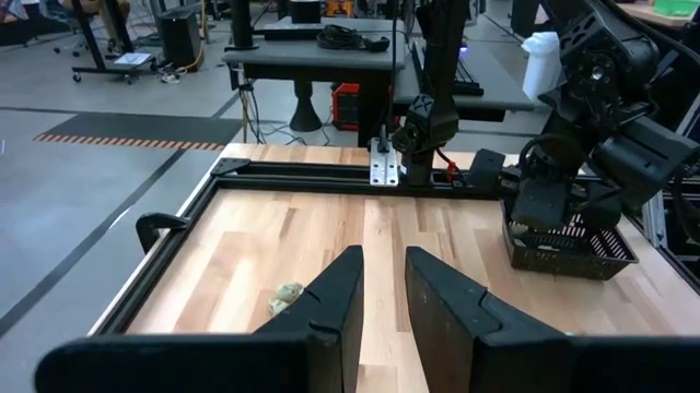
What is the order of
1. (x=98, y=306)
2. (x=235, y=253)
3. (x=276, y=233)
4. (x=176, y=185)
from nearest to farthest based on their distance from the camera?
(x=235, y=253)
(x=276, y=233)
(x=98, y=306)
(x=176, y=185)

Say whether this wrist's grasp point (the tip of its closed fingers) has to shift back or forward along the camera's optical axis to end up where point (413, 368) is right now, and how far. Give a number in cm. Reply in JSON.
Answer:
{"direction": "forward", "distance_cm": 27.0}

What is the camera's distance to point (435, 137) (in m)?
0.56

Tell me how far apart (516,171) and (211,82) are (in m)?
3.81

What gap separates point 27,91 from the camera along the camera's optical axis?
3.40 metres

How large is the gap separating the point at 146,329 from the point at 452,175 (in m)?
0.53

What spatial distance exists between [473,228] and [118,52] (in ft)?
15.68

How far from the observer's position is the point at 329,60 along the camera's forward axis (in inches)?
33.69

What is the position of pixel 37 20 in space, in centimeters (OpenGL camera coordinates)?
(-405.9, 231.5, -452.4)

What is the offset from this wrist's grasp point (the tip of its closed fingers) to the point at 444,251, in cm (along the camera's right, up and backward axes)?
(12.6, -5.8, -41.8)

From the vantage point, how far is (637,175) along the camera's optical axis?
13.34 inches

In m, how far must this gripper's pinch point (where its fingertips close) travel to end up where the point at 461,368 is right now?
0.05

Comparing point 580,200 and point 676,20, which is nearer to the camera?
point 580,200

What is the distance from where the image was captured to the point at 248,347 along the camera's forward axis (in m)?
0.04

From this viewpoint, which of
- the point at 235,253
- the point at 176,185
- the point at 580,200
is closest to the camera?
the point at 580,200

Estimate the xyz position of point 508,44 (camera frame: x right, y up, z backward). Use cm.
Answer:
(201.2, 202.5, -457.1)

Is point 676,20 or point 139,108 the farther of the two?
point 139,108

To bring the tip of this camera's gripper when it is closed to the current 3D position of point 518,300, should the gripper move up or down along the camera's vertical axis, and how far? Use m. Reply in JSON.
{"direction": "down", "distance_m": 0.111}

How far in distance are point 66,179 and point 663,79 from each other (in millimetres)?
2821

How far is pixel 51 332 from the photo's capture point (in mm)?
1339

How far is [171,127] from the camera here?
282.4 centimetres

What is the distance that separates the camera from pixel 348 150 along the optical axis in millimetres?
769

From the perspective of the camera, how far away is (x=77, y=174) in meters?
2.25

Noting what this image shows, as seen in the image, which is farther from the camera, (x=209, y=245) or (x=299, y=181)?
(x=299, y=181)

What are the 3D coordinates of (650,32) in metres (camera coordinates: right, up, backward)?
(0.295, 0.167, -0.349)

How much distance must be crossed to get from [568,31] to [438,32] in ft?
0.59

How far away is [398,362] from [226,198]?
409mm
